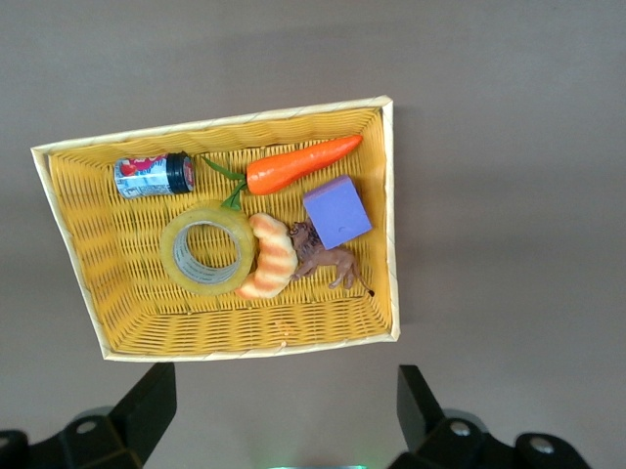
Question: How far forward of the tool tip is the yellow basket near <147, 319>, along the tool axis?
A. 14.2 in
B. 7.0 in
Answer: A

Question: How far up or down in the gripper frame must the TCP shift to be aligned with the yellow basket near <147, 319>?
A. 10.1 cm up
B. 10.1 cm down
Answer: B

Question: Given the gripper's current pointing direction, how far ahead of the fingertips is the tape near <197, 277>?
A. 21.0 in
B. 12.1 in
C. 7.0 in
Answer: B

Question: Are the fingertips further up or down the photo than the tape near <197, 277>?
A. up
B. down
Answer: B

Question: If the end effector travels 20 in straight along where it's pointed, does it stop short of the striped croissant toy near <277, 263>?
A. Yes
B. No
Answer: B

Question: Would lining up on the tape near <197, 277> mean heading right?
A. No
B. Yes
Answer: A

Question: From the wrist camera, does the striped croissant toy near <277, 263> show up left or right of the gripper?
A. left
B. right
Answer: A

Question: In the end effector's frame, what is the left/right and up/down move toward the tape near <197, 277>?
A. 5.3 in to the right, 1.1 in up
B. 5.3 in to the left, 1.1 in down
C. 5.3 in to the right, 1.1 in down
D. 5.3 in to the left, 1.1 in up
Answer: B

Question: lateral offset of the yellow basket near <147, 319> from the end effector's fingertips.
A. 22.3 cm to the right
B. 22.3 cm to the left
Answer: B

